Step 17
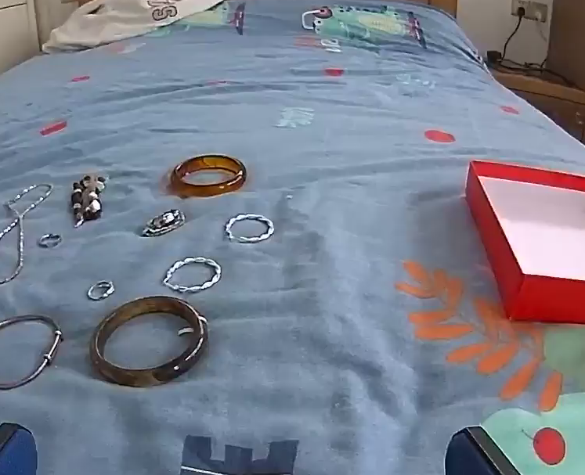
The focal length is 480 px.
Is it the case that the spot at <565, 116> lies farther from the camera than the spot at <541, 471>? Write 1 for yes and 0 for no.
1

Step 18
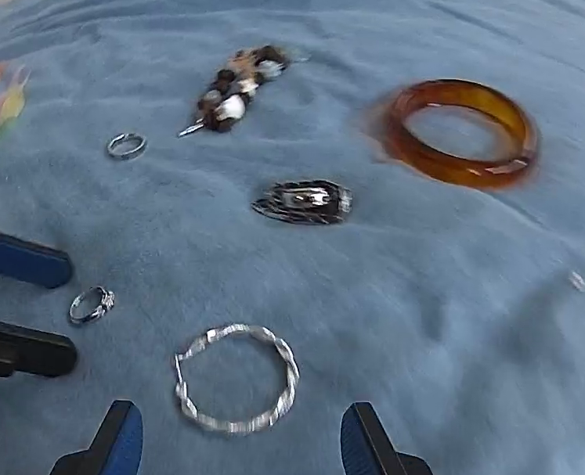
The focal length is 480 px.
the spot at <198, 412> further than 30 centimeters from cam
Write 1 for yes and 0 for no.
0

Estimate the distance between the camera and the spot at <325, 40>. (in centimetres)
29.6 centimeters.

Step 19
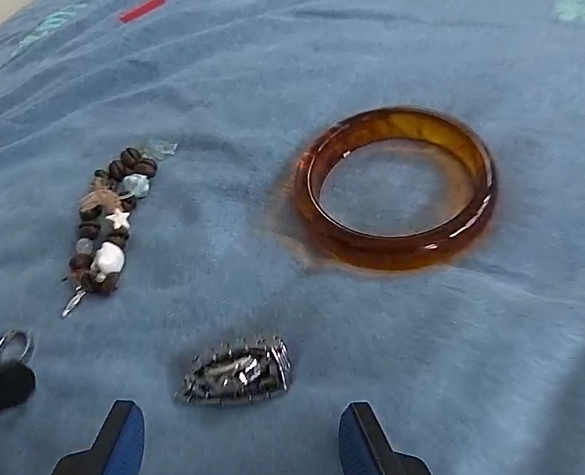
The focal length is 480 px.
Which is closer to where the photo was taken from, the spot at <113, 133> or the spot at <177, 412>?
The spot at <177, 412>.

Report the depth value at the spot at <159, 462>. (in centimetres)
13.6 centimeters.

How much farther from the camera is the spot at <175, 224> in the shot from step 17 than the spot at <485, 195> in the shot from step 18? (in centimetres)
21.4 centimeters.

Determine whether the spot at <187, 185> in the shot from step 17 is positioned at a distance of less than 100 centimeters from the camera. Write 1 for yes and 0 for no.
1

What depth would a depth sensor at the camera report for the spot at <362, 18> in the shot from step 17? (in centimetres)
141.8 centimeters.

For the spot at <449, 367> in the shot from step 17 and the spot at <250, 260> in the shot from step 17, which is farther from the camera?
The spot at <250, 260> in the shot from step 17.

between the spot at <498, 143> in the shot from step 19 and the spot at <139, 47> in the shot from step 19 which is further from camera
The spot at <139, 47> in the shot from step 19.

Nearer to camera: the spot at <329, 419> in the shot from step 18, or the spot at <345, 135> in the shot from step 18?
The spot at <329, 419> in the shot from step 18.

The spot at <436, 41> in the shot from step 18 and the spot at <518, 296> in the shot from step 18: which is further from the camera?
The spot at <436, 41> in the shot from step 18.

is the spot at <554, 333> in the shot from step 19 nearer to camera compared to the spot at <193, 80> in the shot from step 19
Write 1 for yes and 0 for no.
1

